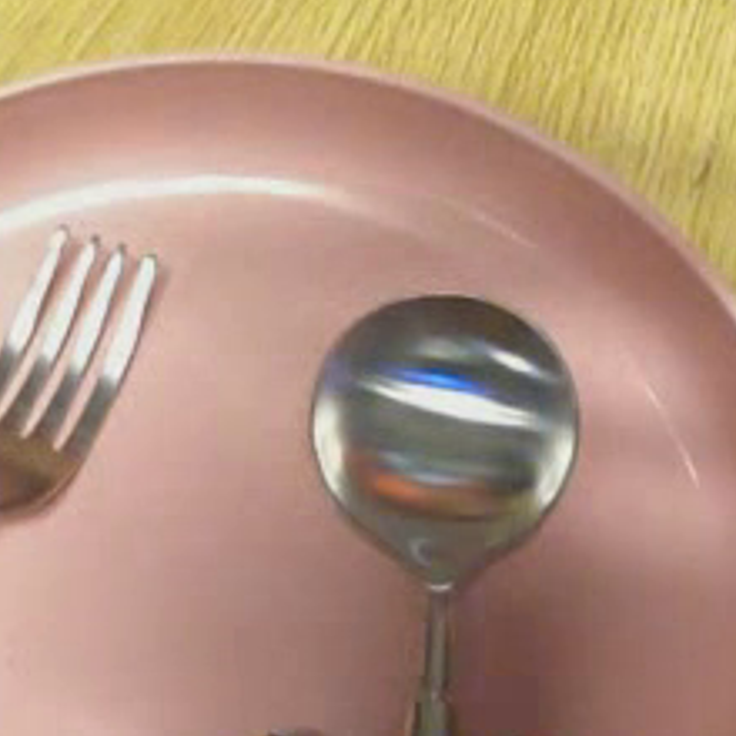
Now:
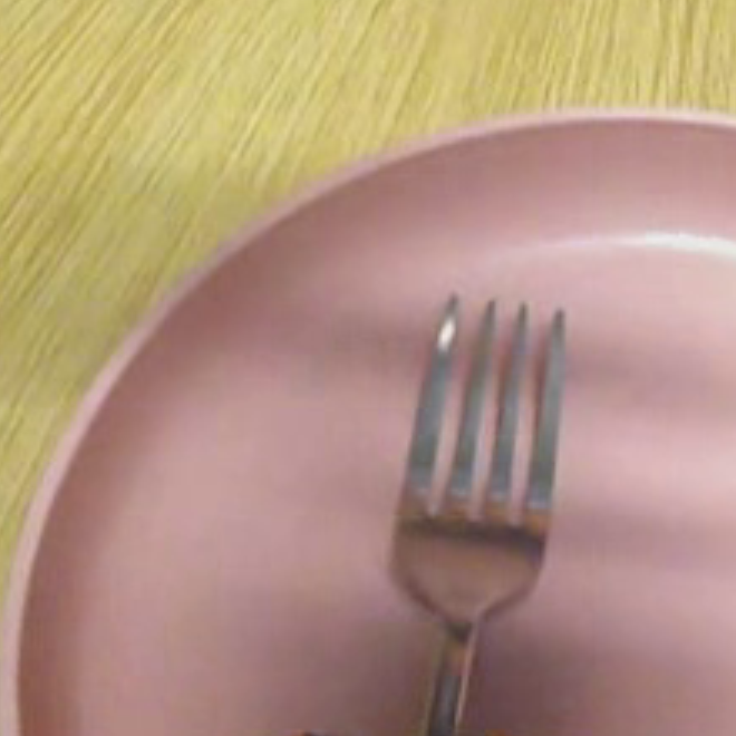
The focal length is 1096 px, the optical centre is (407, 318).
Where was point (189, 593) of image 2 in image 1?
out of view
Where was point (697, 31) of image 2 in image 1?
out of view
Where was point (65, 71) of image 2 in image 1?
out of view
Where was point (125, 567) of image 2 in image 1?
out of view
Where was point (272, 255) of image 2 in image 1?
out of view
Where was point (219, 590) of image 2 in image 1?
out of view
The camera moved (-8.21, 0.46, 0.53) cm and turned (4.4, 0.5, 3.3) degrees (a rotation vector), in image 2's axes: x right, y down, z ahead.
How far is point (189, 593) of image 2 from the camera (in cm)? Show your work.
In image 1: out of view, so can't triangulate
Estimated depth ≈ 16.8 cm
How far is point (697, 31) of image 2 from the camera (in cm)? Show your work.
In image 1: out of view, so can't triangulate
Estimated depth ≈ 27.0 cm
